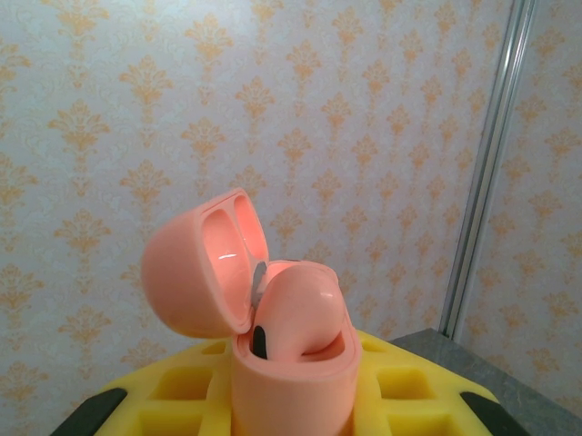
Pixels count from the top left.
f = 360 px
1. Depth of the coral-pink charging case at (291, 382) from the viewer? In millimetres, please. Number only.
51
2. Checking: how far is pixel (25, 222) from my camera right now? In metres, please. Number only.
0.396
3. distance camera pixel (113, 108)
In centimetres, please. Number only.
41.1
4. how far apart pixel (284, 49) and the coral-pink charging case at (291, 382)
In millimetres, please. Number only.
516
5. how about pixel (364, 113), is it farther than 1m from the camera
no
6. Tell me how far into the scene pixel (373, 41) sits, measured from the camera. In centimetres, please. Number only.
56.9
